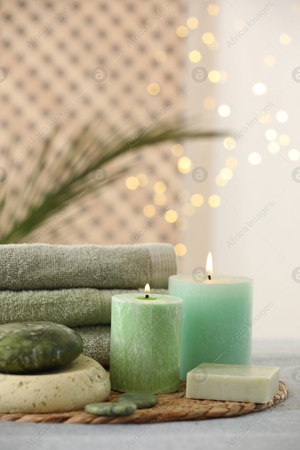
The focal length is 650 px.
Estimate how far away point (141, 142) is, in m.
0.815
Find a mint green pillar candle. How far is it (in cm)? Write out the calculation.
Position in the image: (214, 320)
Opposite edges: (212, 275), (216, 362)
Apparent size = √((216 − 212)² + (362 − 275)²) = 87 px
Physical size ≈ 8.3 cm
Distance = focal length × physical size ÷ apparent size = 650 × 8.3 ÷ 87 = 62.0 cm
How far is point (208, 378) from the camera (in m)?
0.560
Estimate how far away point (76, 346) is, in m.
0.553
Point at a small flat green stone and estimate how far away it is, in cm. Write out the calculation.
Position in the image: (111, 408)
Opposite edges: (84, 408), (136, 408)
Apparent size = 136 − 84 = 52 px
Physical size ≈ 4.0 cm
Distance = focal length × physical size ÷ apparent size = 650 × 4.0 ÷ 52 = 50.0 cm
